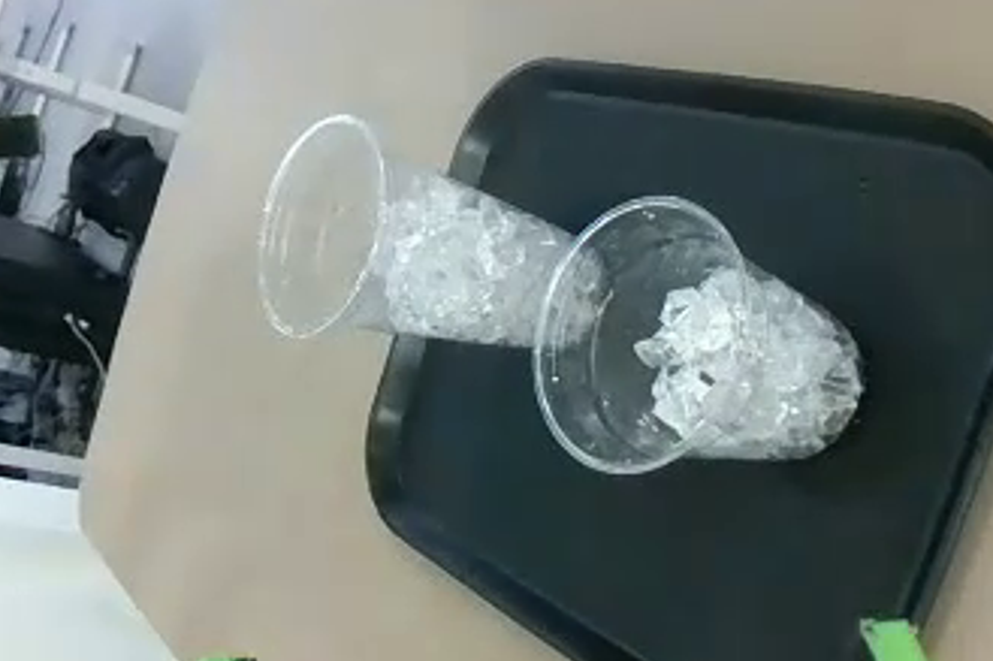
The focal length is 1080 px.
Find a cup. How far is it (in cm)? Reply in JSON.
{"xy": [677, 354], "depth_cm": 38.6}
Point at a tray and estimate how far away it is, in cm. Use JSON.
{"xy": [704, 584], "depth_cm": 43.2}
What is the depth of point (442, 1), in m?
0.66
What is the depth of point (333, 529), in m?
0.63
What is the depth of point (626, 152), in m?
0.52
